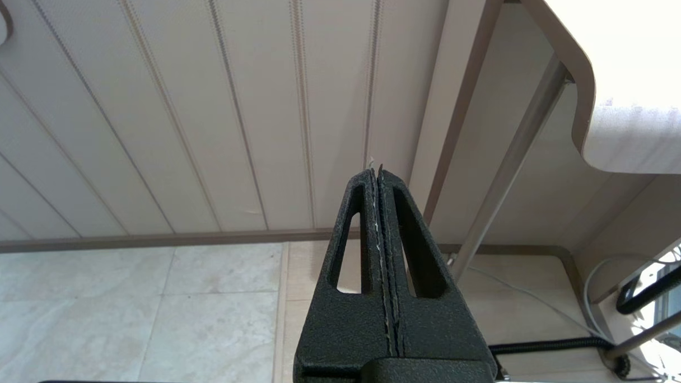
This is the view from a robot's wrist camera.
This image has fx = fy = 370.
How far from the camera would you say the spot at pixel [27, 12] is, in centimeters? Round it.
About 57 cm

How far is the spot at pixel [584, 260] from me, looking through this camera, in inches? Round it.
About 38 in

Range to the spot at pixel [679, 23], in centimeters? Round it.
About 27 cm

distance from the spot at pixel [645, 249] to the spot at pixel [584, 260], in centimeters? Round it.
About 20 cm

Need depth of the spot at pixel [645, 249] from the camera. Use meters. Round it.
About 0.77 m

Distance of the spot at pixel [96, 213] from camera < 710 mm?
No

